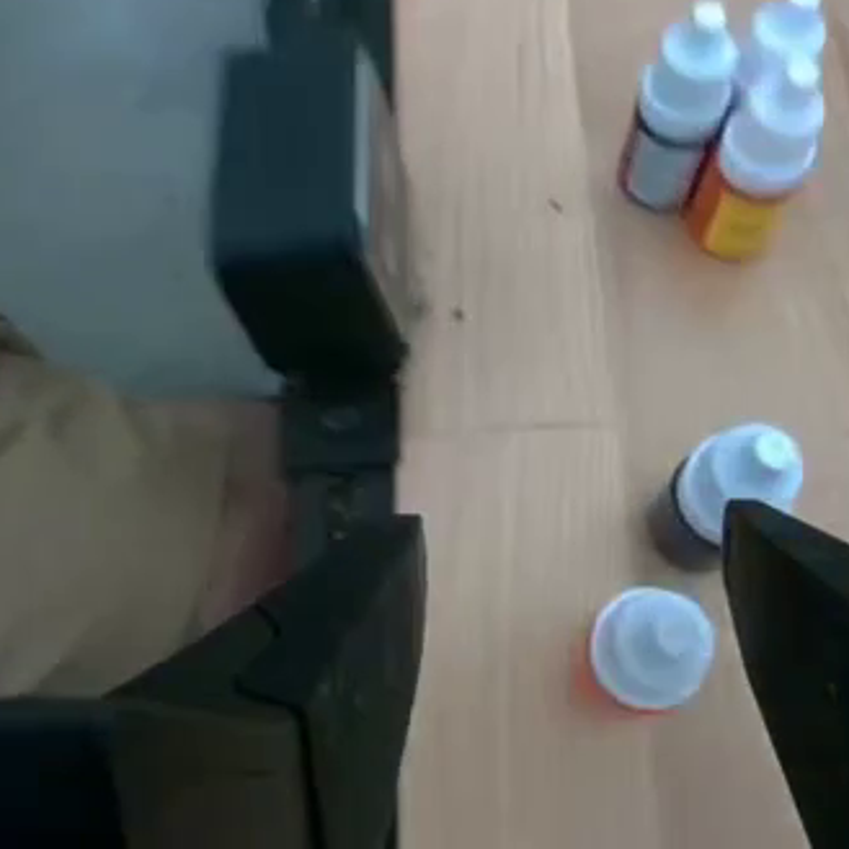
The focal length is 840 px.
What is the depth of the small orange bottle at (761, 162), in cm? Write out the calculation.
Real span ≈ 4.4 cm
Edges: (715, 255), (812, 61)
Span in pixels = sqrt((812 - 715)^2 + (255 - 61)^2) = 217 px
Depth = focal length * real span / span in pixels = 840 * 4.4 / 217 = 17.0 cm
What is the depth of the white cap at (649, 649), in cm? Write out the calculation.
Real span ≈ 1.7 cm
Edges: (589, 649), (713, 649)
Span in pixels = 713 - 589 = 124 px
Depth = focal length * real span / span in pixels = 840 * 1.7 / 124 = 11.5 cm
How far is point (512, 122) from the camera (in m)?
0.202
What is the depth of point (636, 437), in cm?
17.1
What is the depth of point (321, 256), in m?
0.129
